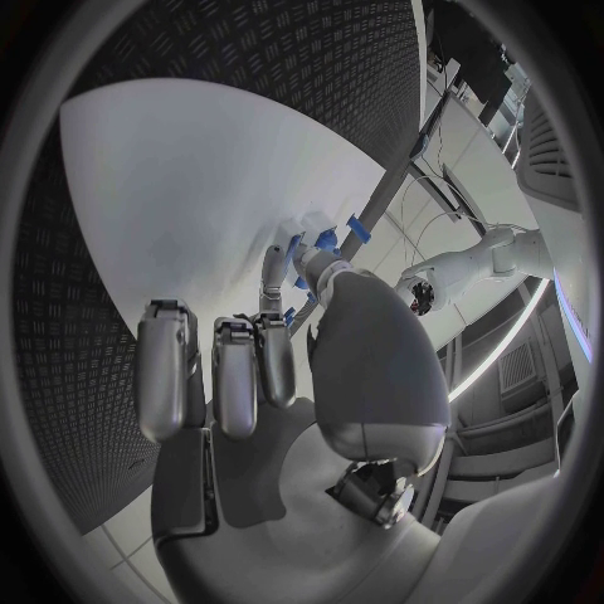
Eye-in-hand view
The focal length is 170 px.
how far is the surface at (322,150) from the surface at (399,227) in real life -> 1.400 metres
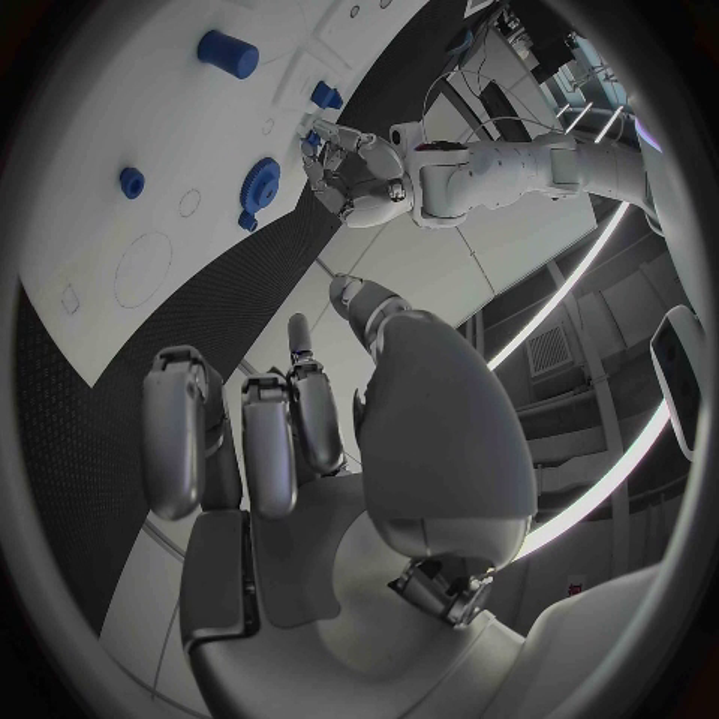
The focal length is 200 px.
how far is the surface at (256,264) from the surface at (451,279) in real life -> 1.337 metres
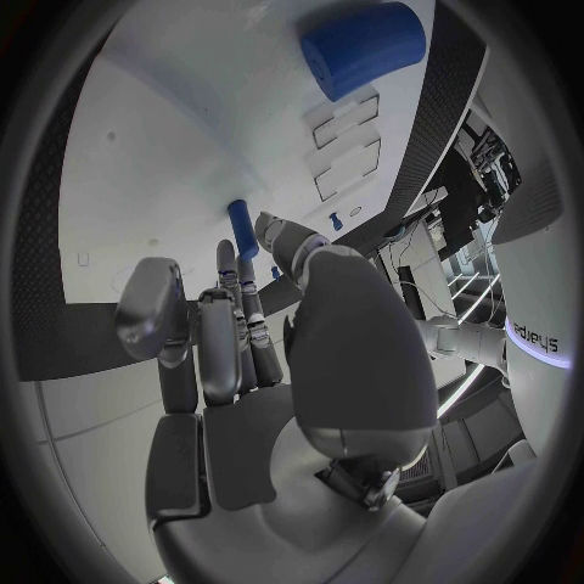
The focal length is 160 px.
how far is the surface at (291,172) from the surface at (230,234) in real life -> 0.083 metres
